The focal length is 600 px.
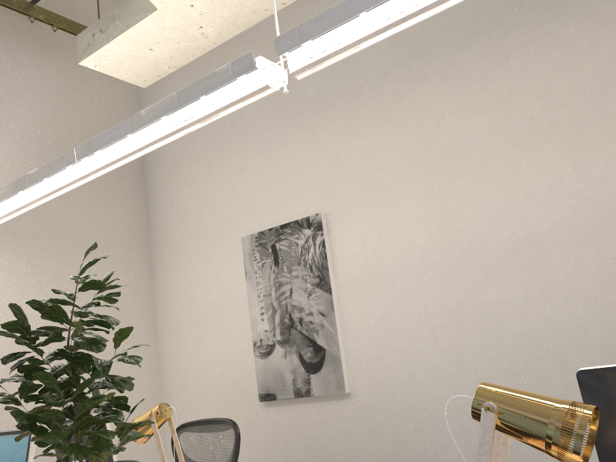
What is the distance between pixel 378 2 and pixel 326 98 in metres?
2.20

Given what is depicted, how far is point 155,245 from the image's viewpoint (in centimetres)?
511

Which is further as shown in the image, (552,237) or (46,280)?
(46,280)

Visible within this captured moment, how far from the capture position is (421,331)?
358 centimetres

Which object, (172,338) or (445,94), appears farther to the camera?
(172,338)

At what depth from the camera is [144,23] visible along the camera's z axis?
3042 millimetres

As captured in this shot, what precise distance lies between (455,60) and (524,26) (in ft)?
1.39

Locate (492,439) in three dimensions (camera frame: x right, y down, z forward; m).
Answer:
(0.37, 0.42, 1.21)

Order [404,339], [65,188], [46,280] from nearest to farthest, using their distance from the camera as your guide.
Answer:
1. [65,188]
2. [404,339]
3. [46,280]

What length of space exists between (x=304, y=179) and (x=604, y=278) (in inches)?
79.7

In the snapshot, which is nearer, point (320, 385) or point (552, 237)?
point (552, 237)

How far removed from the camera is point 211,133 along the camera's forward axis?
4.85 m

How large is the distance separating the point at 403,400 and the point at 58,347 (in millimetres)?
2433

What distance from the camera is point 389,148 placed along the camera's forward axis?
385 centimetres

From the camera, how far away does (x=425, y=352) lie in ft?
11.7

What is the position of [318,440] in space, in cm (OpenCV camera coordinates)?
(7, 136, 393)

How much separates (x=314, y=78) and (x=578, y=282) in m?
2.23

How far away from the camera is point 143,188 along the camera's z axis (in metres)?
5.25

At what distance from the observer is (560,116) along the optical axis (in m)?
3.24

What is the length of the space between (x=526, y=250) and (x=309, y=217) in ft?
4.79

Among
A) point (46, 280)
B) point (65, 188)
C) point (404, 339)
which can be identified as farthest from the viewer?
point (46, 280)

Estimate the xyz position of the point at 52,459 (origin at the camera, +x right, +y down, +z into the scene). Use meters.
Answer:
(-1.71, 1.53, 4.05)

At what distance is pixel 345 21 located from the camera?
81.8 inches
